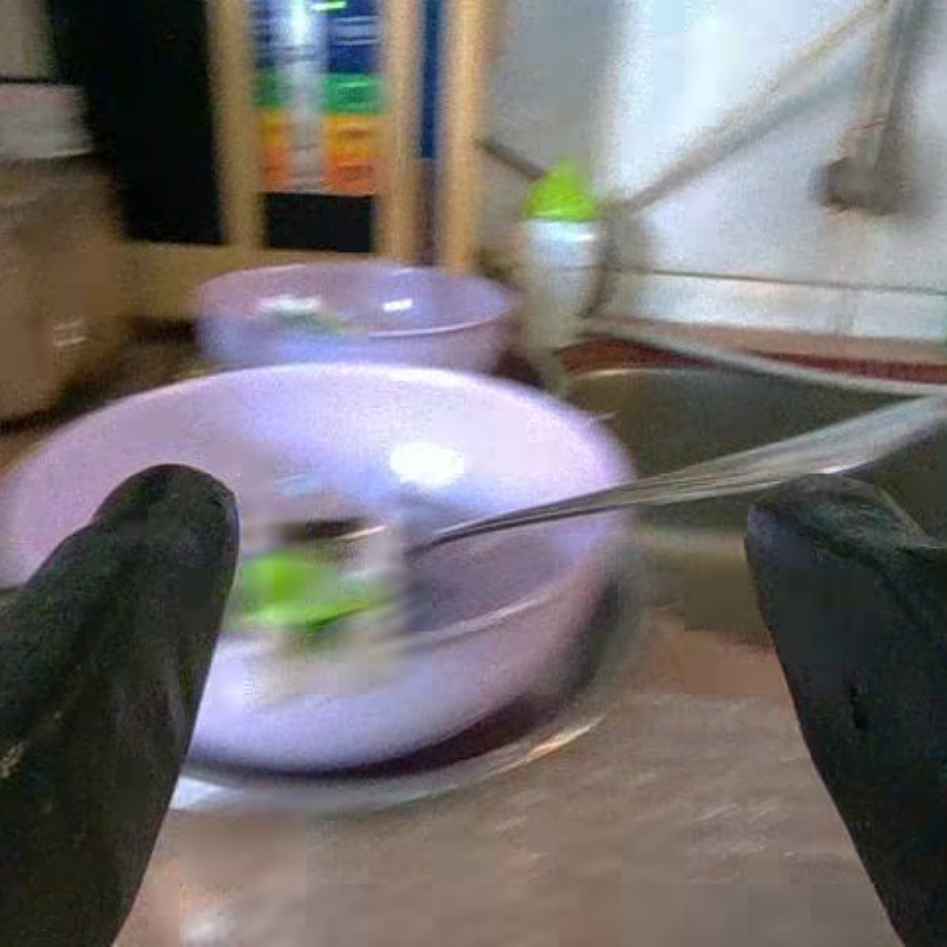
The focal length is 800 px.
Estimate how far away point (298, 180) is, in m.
0.430
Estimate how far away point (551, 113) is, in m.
0.557
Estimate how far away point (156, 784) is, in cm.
7.6
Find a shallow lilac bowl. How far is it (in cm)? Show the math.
Position in the image: (241, 336)
Opposite edges: (200, 312), (510, 317)
Size in the image = sqrt((510 - 200)^2 + (317 - 312)^2) = 310 px
Physical size ≈ 13.3 cm
Depth = focal length * physical size / size in the image = 800 * 13.3 / 310 = 34.3 cm
